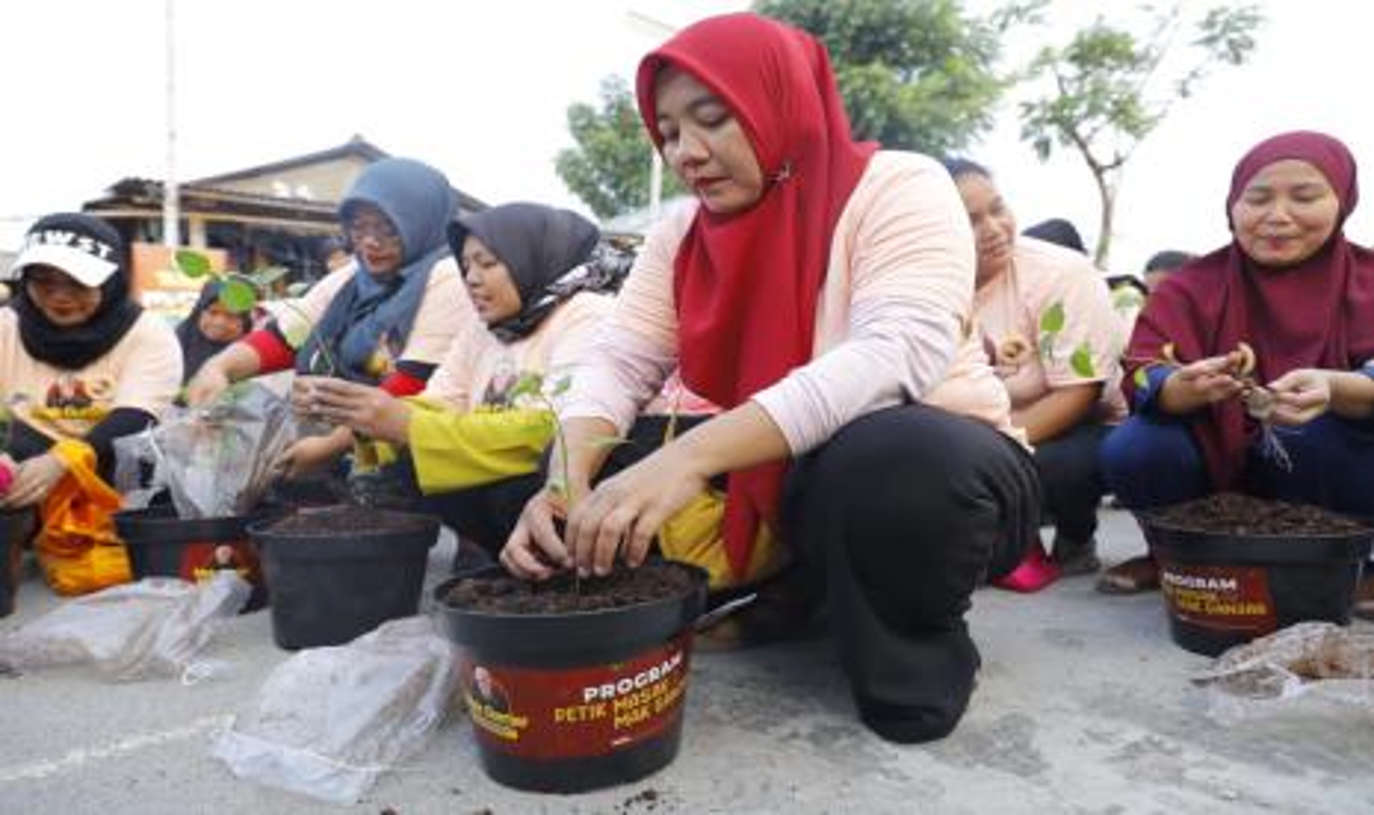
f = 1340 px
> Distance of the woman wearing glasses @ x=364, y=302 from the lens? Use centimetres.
277.0 centimetres
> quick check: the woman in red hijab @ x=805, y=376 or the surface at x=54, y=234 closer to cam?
The woman in red hijab @ x=805, y=376
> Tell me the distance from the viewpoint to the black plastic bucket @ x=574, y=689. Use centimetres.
144.4 centimetres
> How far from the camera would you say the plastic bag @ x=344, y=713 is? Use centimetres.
160.4 centimetres
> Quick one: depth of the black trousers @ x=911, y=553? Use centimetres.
157.7 centimetres
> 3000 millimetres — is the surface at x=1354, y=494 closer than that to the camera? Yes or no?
Yes
